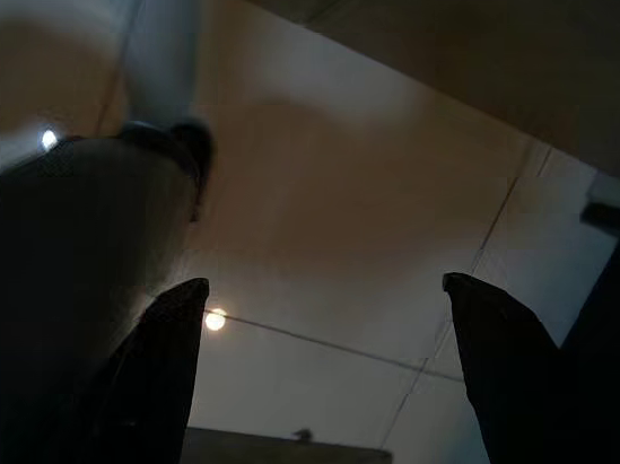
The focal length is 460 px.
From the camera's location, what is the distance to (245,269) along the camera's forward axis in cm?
64.9

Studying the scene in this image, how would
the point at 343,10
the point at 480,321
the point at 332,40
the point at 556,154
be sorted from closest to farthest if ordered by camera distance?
the point at 480,321
the point at 343,10
the point at 332,40
the point at 556,154

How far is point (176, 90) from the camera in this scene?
54.8 centimetres

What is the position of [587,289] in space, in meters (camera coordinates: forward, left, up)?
(0.810, -0.484, -0.100)

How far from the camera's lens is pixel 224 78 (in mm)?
555

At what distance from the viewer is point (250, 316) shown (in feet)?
2.213

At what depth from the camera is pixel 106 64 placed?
0.524 m

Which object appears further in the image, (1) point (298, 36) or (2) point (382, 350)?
(2) point (382, 350)

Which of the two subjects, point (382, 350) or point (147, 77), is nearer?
point (147, 77)

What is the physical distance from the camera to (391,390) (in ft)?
2.548

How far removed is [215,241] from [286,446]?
382mm

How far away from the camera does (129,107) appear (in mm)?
543

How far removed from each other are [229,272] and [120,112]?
10.11 inches

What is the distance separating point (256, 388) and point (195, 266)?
0.229 metres

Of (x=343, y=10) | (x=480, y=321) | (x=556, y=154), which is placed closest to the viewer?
(x=480, y=321)

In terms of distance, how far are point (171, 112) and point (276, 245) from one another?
0.750 ft

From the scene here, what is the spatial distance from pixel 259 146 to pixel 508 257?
446mm

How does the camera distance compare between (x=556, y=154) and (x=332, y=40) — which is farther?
(x=556, y=154)

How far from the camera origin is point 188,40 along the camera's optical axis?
21.05 inches

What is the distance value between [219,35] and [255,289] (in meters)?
0.345

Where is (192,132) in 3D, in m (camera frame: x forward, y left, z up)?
(0.565, 0.148, 0.126)

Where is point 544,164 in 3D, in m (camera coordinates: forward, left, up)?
(0.705, -0.359, 0.104)

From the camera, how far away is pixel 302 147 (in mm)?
605
